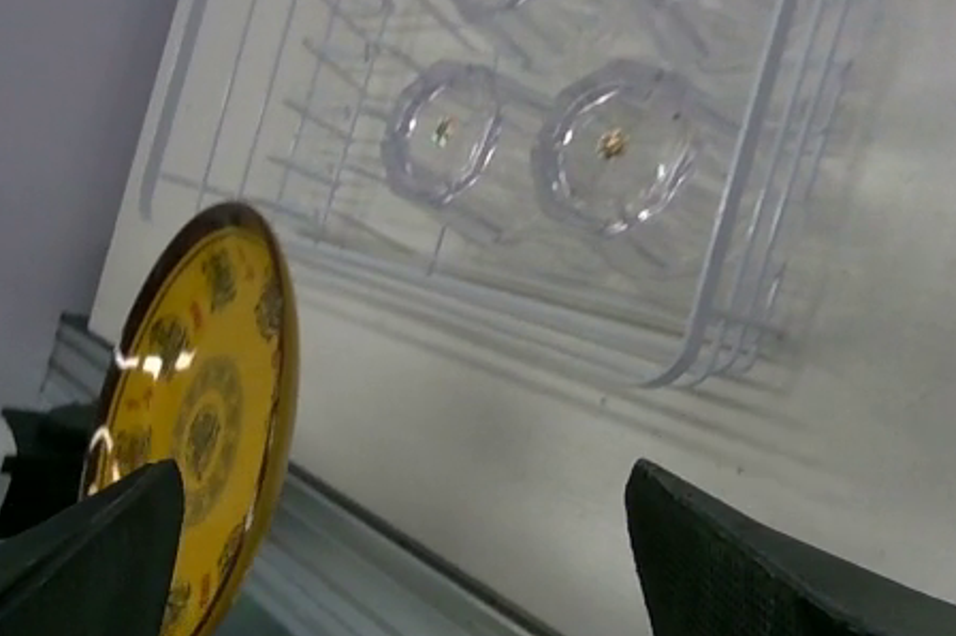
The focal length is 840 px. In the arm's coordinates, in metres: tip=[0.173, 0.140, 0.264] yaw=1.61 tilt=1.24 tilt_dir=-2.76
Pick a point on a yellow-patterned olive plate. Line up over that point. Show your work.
Yellow-patterned olive plate: at (199, 393)
Going straight down, the gripper lands at: (871, 478)
Offset right in the image ≈ -0.116 m
Offset up in the image ≈ 0.023 m
Image right, in the arm's axes = (cos(yaw), sin(yaw)) = (cos(1.61), sin(1.61)) = (-0.039, 0.999)
Image up, in the arm's axes = (-sin(yaw), cos(yaw)) = (-0.999, -0.039)
Move = offset right × image right + offset up × image up = -0.116 × (-0.039, 0.999) + 0.023 × (-0.999, -0.039) = (-0.018, -0.117) m
Target = tip + move = (0.173, 0.140) + (-0.018, -0.117) = (0.155, 0.023) m
Length of the move = √((-0.018)² + (-0.117)²) = 0.118 m
Lined up to begin with (within 0.02 m)? 0.118 ≥ 0.02, so no
